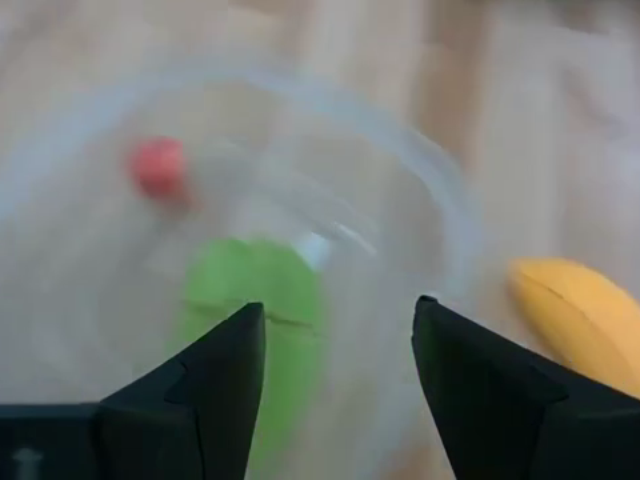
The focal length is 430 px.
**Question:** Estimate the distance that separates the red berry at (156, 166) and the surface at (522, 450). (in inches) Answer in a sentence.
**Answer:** Measured point to point, the red berry at (156, 166) and the surface at (522, 450) are 6.8 in apart.

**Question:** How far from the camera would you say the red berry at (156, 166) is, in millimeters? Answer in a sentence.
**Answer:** In this image, the depth of the red berry at (156, 166) is roughly 188 mm.

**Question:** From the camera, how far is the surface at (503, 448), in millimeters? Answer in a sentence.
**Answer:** The surface at (503, 448) lies at roughly 68 mm from the camera.

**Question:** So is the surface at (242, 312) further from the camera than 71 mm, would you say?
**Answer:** yes

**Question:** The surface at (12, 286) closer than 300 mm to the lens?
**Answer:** yes

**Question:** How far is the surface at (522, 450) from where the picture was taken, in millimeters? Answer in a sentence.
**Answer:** The estimated depth of the surface at (522, 450) from the camera is 64 mm.

